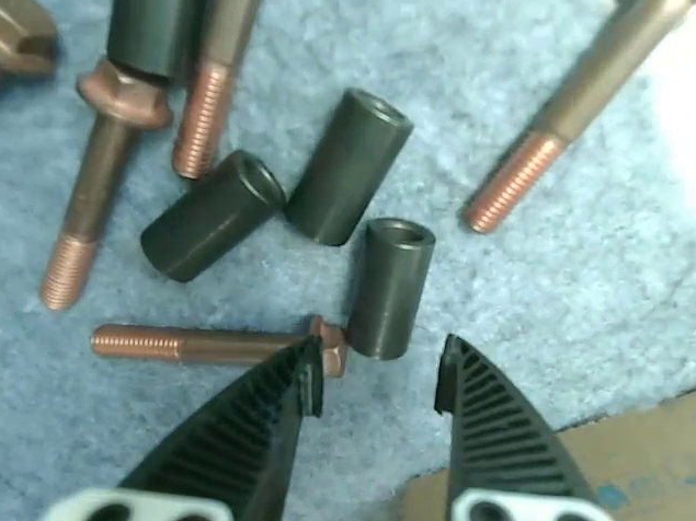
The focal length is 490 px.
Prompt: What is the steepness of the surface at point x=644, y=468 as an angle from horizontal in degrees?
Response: 90 deg

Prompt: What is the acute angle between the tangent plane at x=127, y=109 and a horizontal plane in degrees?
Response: 24 deg

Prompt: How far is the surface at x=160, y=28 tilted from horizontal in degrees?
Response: 29 deg

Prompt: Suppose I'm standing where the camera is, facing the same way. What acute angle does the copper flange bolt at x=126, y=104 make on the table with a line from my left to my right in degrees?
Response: 63 deg

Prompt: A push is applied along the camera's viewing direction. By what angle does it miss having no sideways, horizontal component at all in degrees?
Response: 25 deg

